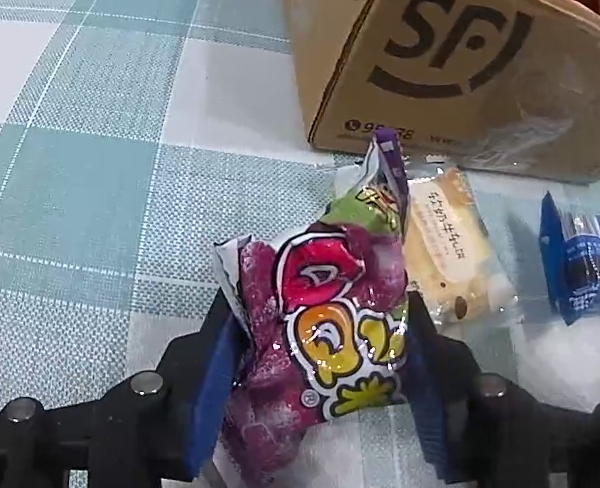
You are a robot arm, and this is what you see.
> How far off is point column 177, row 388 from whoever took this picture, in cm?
Around 8.1 centimetres.
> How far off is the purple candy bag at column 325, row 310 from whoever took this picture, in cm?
Around 10.9 centimetres.
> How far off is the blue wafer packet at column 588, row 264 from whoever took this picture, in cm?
Around 20.4 centimetres.
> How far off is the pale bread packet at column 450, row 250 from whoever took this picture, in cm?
Around 16.1 centimetres.
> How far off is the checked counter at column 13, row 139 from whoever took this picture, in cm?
Around 17.8 centimetres.
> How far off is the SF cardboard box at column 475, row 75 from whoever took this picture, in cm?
Around 17.9 centimetres.
